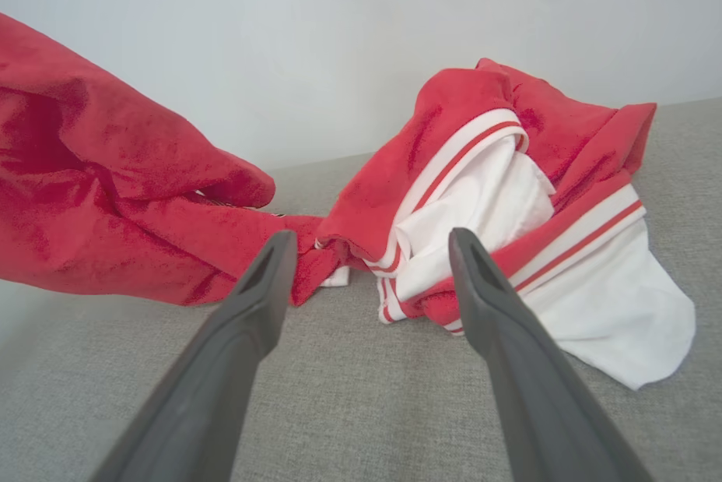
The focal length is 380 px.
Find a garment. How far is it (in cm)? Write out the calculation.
Position in the image: (62, 184)
Edge pixels: (17, 281), (129, 87)
Apparent size = √((129 - 17)² + (281 - 87)²) = 224 px
Actual size ≈ 14.2 cm
Distance = focal length × actual size / apparent size = 380 × 14.2 / 224 = 24.1 cm
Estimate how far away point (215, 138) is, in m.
0.70
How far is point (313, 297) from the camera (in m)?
0.26
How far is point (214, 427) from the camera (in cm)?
6.3
